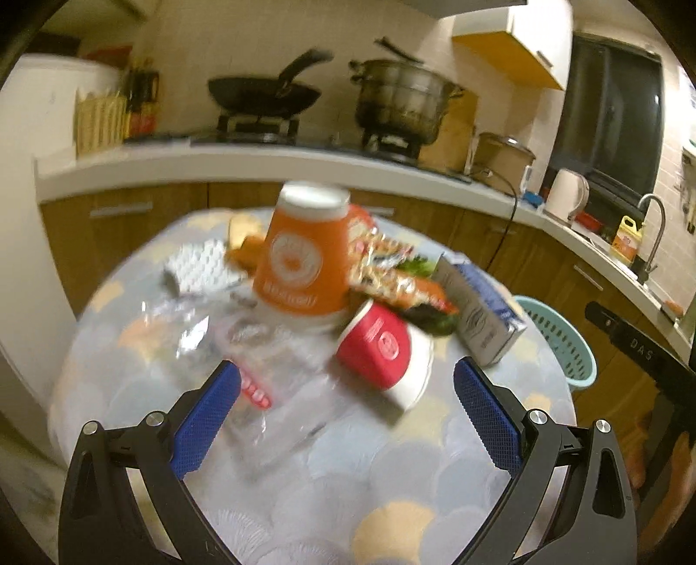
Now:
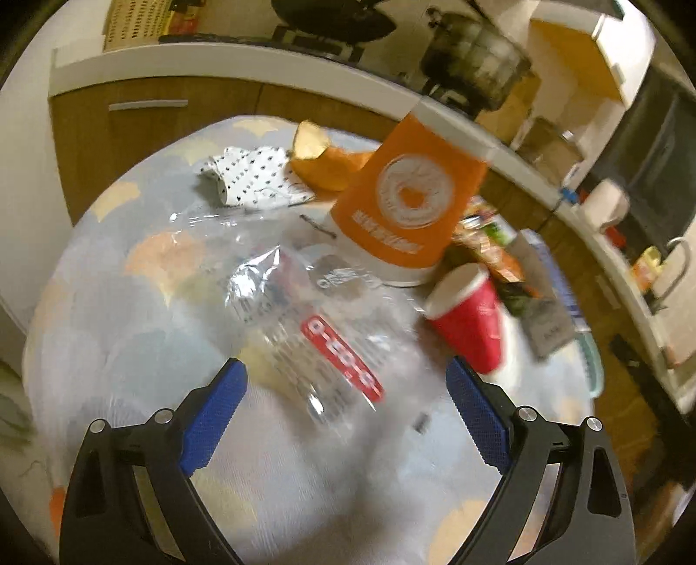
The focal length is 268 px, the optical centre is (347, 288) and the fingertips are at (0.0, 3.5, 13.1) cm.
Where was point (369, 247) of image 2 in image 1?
[281, 307]
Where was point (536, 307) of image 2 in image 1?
[468, 320]
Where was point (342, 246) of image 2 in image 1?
[259, 310]
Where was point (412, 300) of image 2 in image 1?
[328, 340]
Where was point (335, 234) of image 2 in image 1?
[256, 302]
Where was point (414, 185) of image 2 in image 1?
[289, 255]
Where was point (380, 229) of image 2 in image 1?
[283, 291]
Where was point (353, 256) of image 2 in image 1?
[268, 316]
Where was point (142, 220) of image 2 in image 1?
[127, 310]
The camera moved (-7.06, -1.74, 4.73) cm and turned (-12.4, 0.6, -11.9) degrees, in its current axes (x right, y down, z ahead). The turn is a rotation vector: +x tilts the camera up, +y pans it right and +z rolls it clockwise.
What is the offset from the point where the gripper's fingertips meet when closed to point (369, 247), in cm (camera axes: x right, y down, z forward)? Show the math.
Match in image 1: (281, 307)
Lens distortion: small
With the camera's turn undone = (281, 307) rotated by (12.4, -0.6, 11.9) degrees = (281, 234)
Disparity in x = 281 - 369 = -88 px
Pixels from centre = 281 - 347 = -66 px
Depth = (focal length * move right - pixels from centre * move ahead) / disparity = (268 * (-7.06) - (-66) * 4.73) / (-88) = (-1892.08 - (-312.18)) / (-88) = -1579.9 / (-88) = 18.0 cm
Right of the camera = (x - centre x) * depth / focal length = (369 - 347) * 18.0 / 268 = 1.5 cm
Down from the camera = (y - centre y) * depth / focal length = (247 - 288) * 18.0 / 268 = -2.8 cm
Offset = (right, down, depth) - fingertips = (1.5, -2.8, 18.0) - (0.0, 3.5, 13.1) = (1.5, -6.3, 4.9) cm
Between the fingers? no
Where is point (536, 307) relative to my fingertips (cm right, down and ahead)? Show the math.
Match in image 1: (468, 320)
Lens distortion: too large to triangulate
Depth ≈ 22.3 cm
Right of the camera ≈ 19.2 cm
Down from the camera ≈ 1.9 cm
Offset = (right, down, depth) - fingertips = (19.2, 1.9, 22.3) - (0.0, 3.5, 13.1) = (19.2, -1.6, 9.2) cm
Between the fingers? no
